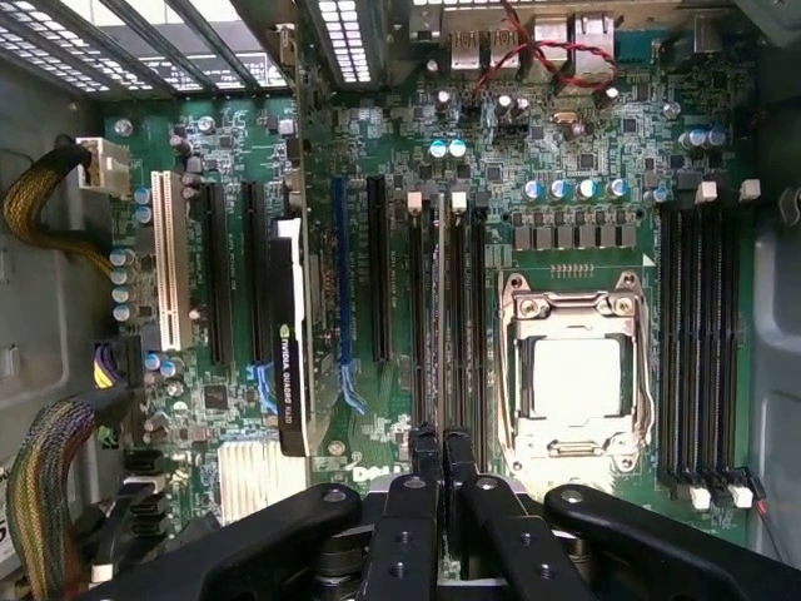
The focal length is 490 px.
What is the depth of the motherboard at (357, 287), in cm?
24.5
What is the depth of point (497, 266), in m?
0.248
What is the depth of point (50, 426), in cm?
17.6
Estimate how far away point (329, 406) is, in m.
0.208
